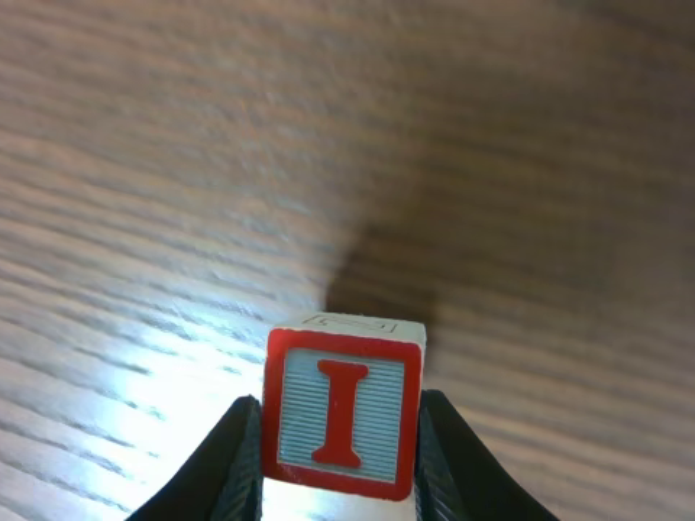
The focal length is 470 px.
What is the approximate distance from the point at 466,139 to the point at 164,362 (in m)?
0.102

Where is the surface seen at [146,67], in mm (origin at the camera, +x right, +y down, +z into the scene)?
(-52, -50, 120)

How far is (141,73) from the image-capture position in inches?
4.72

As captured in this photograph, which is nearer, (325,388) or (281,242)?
(325,388)

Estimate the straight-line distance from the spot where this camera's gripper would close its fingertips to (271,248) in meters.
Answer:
0.051

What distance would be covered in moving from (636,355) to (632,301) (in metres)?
0.015

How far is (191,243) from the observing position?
12.6cm

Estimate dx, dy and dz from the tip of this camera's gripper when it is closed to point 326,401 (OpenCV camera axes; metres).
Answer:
(0.000, -0.009, -0.012)

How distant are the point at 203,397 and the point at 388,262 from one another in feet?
0.214

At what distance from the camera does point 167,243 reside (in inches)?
4.98

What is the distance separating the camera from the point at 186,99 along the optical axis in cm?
12.0

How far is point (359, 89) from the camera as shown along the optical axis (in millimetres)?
118

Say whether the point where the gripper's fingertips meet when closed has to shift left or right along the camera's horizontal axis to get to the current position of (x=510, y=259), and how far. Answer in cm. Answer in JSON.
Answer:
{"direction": "right", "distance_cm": 4.6}

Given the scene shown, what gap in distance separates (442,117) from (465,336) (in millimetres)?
57

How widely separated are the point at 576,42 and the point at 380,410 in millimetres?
99

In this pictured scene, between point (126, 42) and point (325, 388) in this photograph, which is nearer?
point (325, 388)

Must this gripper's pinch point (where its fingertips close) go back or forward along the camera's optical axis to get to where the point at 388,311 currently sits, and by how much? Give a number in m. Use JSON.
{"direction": "forward", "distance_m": 0.032}

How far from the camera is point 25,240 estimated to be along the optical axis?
0.128 metres

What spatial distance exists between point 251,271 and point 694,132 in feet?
0.382

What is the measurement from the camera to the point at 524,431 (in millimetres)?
130

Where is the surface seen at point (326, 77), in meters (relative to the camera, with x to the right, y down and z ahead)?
(-0.005, -0.046, 0.118)

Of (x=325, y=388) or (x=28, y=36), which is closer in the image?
(x=325, y=388)

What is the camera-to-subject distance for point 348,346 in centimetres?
8.3

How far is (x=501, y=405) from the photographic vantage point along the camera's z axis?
0.424ft

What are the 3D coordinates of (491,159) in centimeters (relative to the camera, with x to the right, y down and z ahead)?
(3.6, -2.5, 12.0)
